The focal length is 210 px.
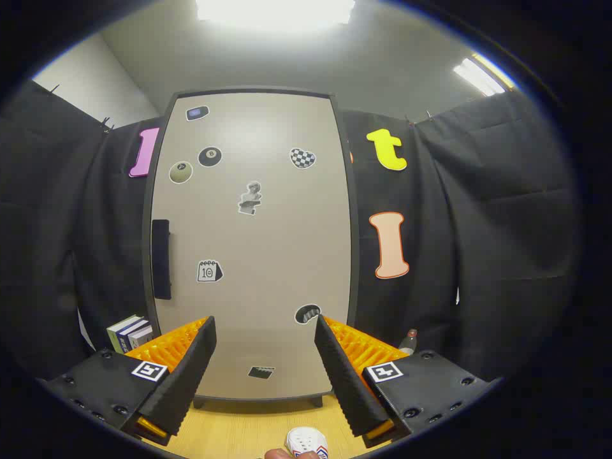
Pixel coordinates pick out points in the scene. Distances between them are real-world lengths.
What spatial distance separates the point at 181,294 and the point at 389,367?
32.9 cm

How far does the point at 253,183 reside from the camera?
331 mm

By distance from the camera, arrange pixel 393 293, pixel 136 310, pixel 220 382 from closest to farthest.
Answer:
pixel 220 382
pixel 136 310
pixel 393 293

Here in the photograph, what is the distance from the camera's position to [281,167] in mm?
346

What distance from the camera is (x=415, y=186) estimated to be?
89.7cm

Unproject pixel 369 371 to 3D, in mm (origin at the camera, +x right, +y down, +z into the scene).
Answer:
(30, 66, 65)

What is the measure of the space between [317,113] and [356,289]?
0.41m

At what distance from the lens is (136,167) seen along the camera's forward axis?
0.69m

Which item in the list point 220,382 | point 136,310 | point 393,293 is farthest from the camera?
point 393,293

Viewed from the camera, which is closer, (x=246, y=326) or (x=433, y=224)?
(x=246, y=326)

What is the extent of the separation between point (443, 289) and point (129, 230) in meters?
1.43

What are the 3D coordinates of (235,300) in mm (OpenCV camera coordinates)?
(-112, 133, 308)

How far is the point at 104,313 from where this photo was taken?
0.51 metres

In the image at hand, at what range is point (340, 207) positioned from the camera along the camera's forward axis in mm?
366

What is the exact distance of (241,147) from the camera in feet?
1.09

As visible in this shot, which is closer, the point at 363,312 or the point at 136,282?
the point at 136,282

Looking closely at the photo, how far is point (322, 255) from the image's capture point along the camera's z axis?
13.82 inches

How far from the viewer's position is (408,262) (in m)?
0.84

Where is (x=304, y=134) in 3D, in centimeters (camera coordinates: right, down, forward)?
(0.4, -20.9, 36.6)

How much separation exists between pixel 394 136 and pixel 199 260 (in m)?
1.11

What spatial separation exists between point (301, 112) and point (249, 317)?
1.521ft

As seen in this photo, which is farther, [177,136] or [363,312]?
[363,312]

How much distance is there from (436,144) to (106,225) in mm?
1668
